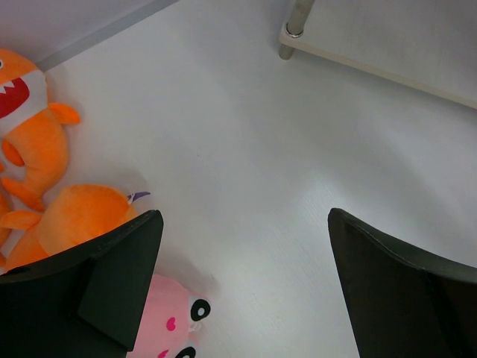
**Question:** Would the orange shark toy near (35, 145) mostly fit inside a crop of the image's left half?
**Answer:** Yes

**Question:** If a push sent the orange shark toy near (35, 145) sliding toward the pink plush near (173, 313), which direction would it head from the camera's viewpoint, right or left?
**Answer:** Right

